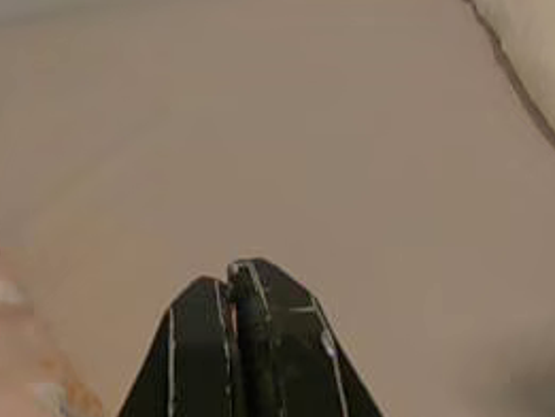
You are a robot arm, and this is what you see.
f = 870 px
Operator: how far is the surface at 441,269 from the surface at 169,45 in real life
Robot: My estimate is 37.1cm.
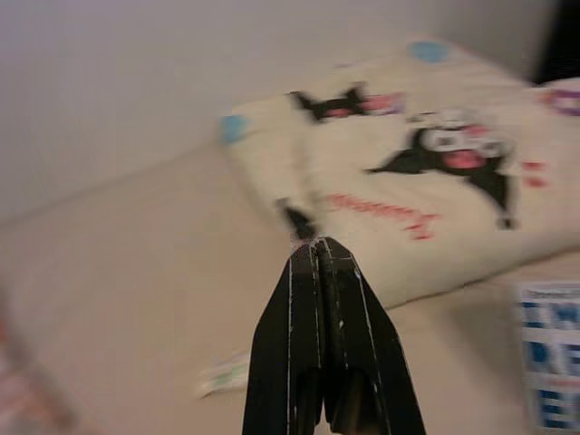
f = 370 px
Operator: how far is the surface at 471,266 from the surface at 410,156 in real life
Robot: My estimate is 20.4cm.
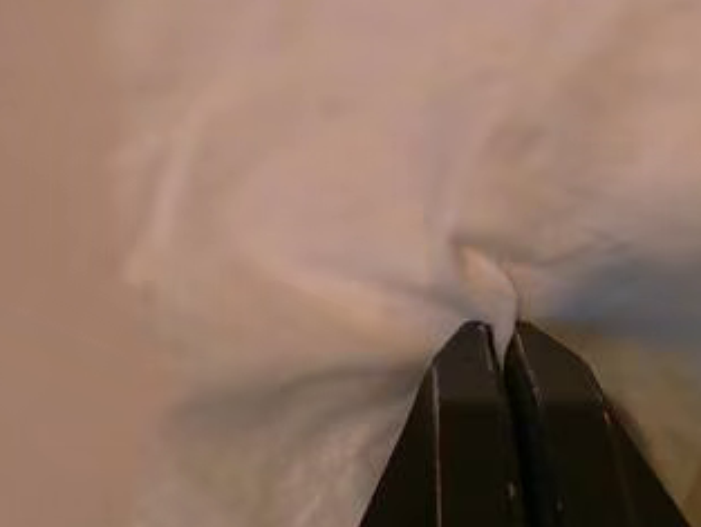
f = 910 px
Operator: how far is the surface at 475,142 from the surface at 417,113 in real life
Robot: My estimate is 0.8cm.
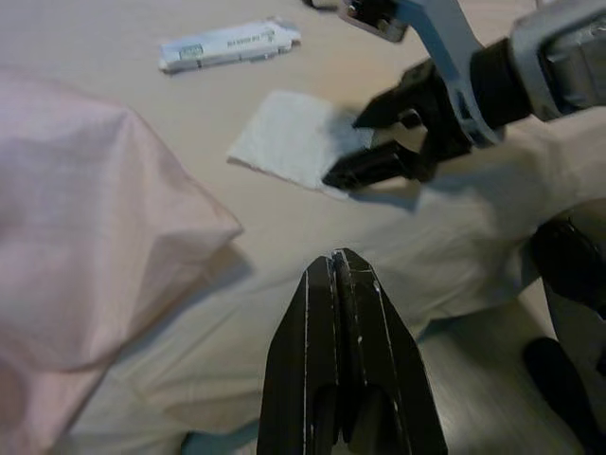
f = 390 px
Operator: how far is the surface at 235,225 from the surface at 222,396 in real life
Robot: My estimate is 13.9cm.
